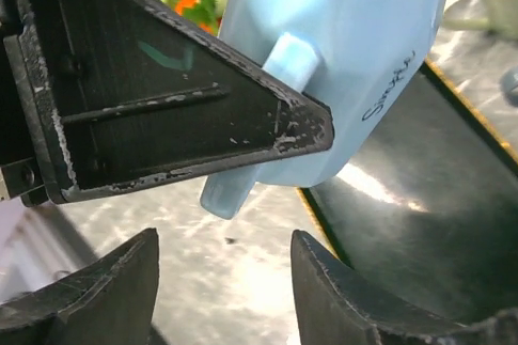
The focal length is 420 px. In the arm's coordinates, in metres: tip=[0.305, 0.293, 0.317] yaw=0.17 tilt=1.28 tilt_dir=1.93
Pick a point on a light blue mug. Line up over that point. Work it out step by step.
Light blue mug: at (335, 11)
Where the gripper would land: (416, 301)
Error right in the picture ≈ 0.055 m (as if seen from straight overhead; perspective puts the point's pixel left of the landing spot)
Error up in the picture ≈ 0.058 m
Picture right, in the arm's axes = (cos(yaw), sin(yaw)) = (cos(0.17), sin(0.17)) = (0.986, 0.169)
Picture up, in the arm's axes = (-sin(yaw), cos(yaw)) = (-0.169, 0.986)
Move = error right × picture right + error up × picture up = 0.055 × (0.986, 0.169) + 0.058 × (-0.169, 0.986) = (0.044, 0.066) m
Target = tip + move = (0.305, 0.293) + (0.044, 0.066) = (0.349, 0.359) m
Length of the move = √(0.044² + 0.066²) = 0.079 m
Already lined up (within 0.02 m)? 0.079 ≥ 0.02, so no
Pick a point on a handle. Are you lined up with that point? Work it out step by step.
Handle: at (293, 61)
Where the gripper would land: (416, 301)
Error right in the picture ≈ 0.038 m (as if seen from straight overhead; perspective puts the point's pixel left of the landing spot)
Error up in the picture ≈ 0.049 m
Picture right, in the arm's axes = (cos(yaw), sin(yaw)) = (cos(0.17), sin(0.17)) = (0.986, 0.169)
Picture up, in the arm's axes = (-sin(yaw), cos(yaw)) = (-0.169, 0.986)
Move = error right × picture right + error up × picture up = 0.038 × (0.986, 0.169) + 0.049 × (-0.169, 0.986) = (0.029, 0.055) m
Target = tip + move = (0.305, 0.293) + (0.029, 0.055) = (0.334, 0.348) m
Length of the move = √(0.029² + 0.055²) = 0.062 m
Lined up (within 0.02 m)? 0.062 ≥ 0.02, so no
